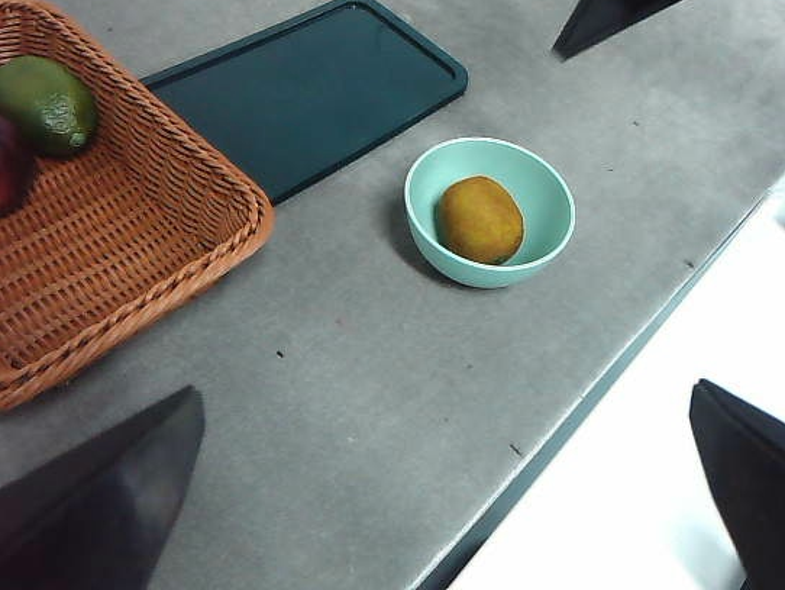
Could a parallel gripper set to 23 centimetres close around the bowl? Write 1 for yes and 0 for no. 1
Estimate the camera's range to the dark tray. 56.1 centimetres
